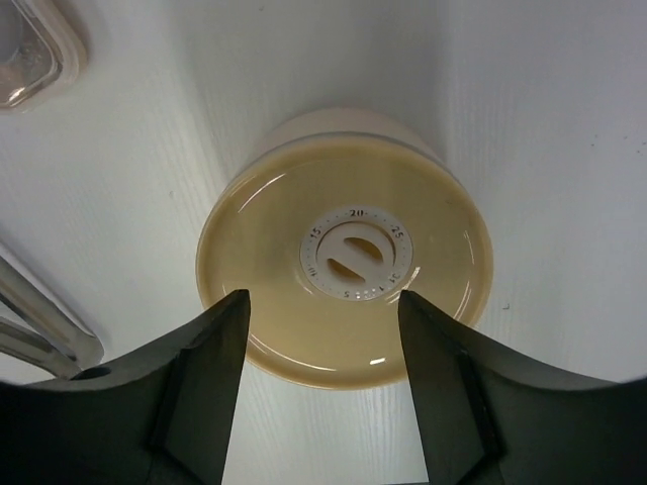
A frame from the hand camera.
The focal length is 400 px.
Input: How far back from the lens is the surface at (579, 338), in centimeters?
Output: ~25.9 cm
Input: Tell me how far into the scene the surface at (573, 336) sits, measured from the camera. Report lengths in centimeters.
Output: ~25.9 cm
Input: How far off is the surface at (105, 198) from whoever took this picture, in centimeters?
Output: ~21.3 cm
